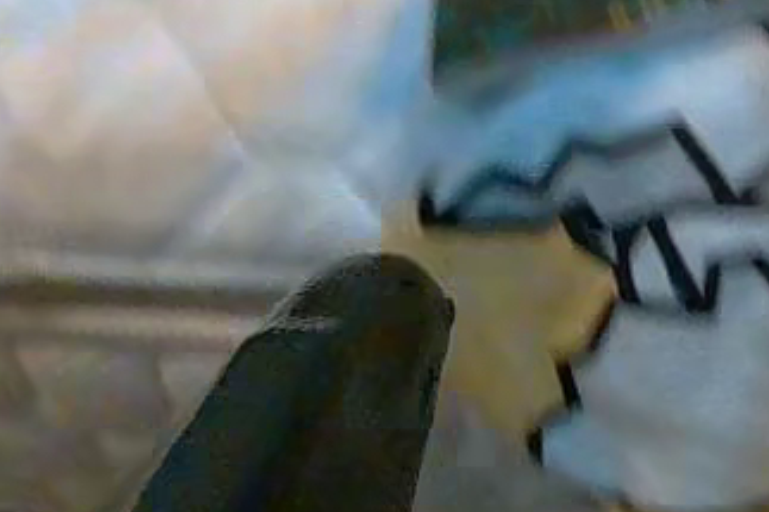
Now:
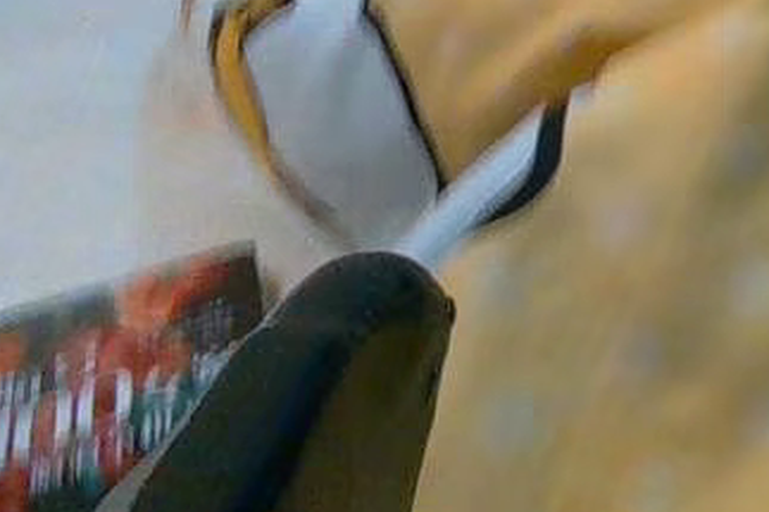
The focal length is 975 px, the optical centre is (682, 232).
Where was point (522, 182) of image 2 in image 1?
out of view
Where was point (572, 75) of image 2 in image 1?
out of view
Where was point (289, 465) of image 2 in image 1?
on the gripper
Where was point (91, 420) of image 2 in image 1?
out of view
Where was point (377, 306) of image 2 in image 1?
on the gripper
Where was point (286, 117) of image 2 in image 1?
out of view
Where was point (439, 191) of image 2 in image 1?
out of view
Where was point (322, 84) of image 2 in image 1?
out of view
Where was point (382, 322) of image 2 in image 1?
on the gripper
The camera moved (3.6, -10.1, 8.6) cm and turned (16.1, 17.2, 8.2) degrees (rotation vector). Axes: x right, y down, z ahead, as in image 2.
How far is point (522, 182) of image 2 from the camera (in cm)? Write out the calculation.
Match in image 1: out of view, so can't triangulate
Depth by eye ≈ 19.4 cm
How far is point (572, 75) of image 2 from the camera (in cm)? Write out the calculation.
Match in image 1: out of view, so can't triangulate
Depth by eye ≈ 23.4 cm
